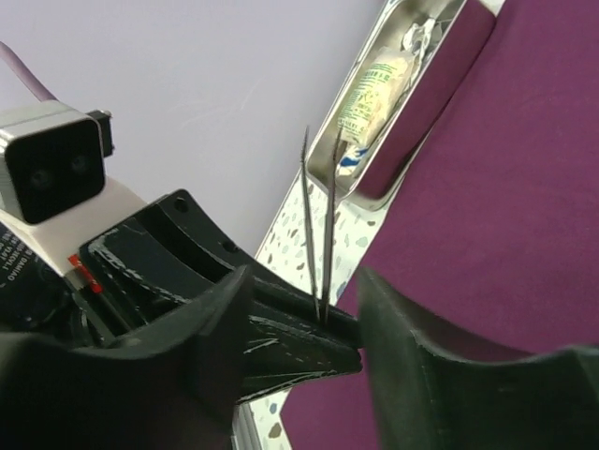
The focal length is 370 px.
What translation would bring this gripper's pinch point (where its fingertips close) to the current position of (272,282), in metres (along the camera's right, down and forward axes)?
(-0.015, 0.007, 0.026)

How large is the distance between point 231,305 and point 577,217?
0.687ft

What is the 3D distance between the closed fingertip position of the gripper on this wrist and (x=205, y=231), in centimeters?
6.6

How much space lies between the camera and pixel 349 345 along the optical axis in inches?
6.06

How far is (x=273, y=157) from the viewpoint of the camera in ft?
2.25

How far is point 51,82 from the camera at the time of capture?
1.781 feet

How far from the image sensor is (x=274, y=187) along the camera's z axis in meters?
0.70

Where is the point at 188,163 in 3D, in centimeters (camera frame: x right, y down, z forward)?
(-20.6, -11.7, 64.0)

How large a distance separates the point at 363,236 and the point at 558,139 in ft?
0.64

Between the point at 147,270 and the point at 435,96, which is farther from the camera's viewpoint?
the point at 435,96

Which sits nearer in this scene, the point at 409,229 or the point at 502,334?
the point at 502,334

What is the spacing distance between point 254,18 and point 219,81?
11.8cm

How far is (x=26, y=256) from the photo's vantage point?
199 mm

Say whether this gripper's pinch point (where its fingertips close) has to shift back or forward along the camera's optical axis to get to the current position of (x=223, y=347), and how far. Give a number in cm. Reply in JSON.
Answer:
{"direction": "back", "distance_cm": 5.2}

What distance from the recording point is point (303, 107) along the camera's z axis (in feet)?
2.22

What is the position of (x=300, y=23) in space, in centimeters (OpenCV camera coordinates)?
(-1.1, -35.8, 63.4)

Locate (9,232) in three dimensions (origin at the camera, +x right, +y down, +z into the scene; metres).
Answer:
(-0.161, 0.001, 0.197)

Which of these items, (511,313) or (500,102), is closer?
(511,313)

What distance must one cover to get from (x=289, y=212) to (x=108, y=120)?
424 mm

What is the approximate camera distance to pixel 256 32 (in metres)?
0.61

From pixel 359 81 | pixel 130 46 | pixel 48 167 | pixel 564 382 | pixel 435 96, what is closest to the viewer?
pixel 564 382

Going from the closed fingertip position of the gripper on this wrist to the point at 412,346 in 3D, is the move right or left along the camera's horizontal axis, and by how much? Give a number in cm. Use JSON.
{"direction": "right", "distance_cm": 2.2}

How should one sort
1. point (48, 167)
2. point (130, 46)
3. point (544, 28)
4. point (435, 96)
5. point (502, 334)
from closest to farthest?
point (48, 167) < point (502, 334) < point (544, 28) < point (435, 96) < point (130, 46)

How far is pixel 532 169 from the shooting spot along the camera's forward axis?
24.9 centimetres

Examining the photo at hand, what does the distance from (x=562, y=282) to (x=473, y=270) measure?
5.9 cm

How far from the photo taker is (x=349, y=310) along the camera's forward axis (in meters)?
0.36

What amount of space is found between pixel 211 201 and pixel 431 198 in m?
0.45
